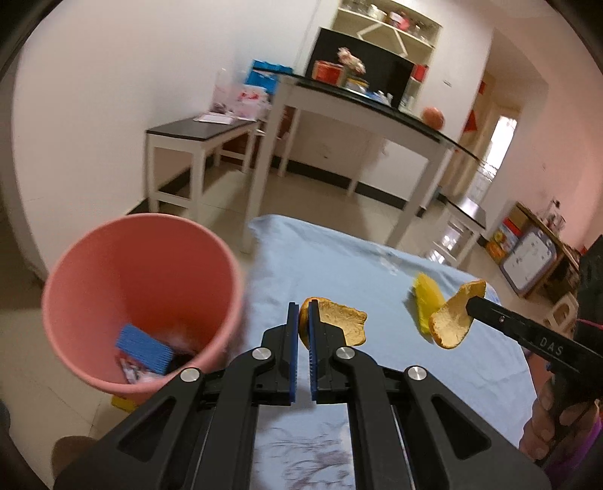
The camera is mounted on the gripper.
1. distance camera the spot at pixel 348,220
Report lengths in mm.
Looks like 1563 millimeters.
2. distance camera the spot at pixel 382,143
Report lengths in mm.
Looks like 1731 millimeters.
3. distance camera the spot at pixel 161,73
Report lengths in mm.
Looks like 631 millimeters.
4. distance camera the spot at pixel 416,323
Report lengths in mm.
Looks like 286 millimeters.
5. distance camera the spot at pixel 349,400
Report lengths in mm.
Looks like 64 millimeters.
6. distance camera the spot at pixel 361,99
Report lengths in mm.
Looks like 570 millimeters.
